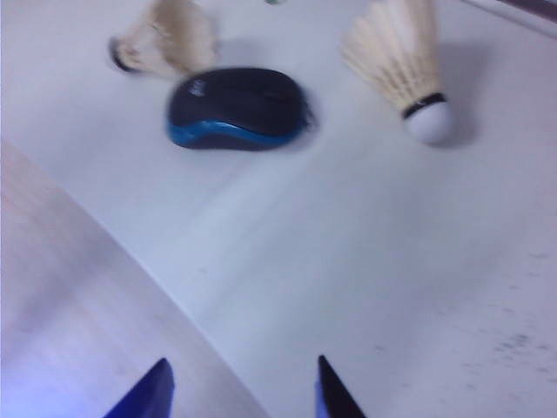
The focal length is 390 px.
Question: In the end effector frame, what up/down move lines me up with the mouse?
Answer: Up: 4 mm.

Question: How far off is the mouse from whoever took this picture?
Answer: Roughly 251 mm.

